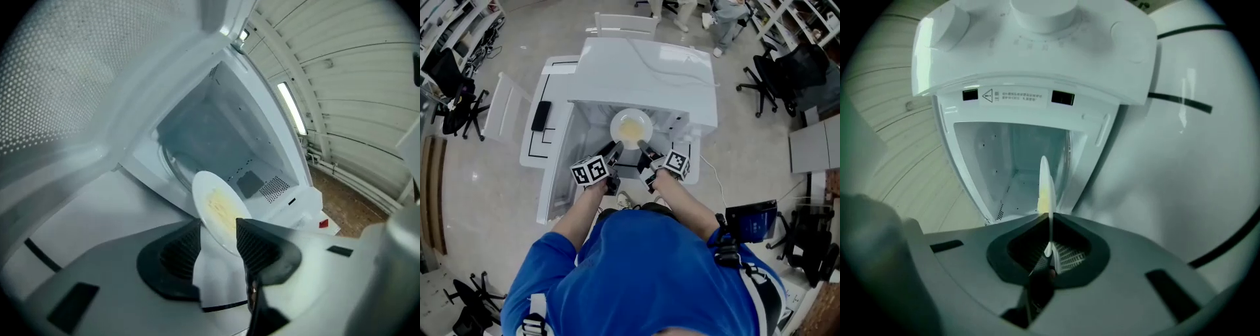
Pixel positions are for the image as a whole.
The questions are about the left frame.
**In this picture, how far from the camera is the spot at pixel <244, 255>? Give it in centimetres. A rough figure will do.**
The camera is 8 centimetres from the spot at pixel <244, 255>.

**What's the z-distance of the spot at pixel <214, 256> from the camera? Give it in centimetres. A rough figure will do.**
Maybe 17 centimetres.

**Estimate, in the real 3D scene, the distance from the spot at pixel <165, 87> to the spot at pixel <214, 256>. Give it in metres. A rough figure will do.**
approx 0.27 metres

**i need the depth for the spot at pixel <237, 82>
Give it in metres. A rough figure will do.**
Estimated at 0.12 metres.

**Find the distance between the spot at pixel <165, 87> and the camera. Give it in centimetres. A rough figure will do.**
Looks like 9 centimetres.

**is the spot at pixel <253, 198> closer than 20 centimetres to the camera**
nope

